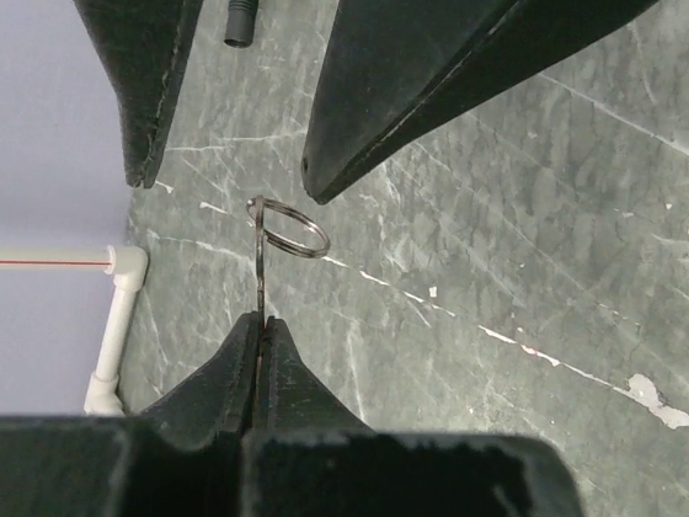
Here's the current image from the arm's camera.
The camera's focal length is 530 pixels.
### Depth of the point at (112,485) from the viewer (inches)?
1.2

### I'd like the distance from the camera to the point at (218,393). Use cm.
8.8

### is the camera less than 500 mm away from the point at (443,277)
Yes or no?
Yes

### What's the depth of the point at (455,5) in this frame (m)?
0.081

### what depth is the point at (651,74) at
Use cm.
27.7

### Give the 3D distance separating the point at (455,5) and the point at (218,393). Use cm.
7.1

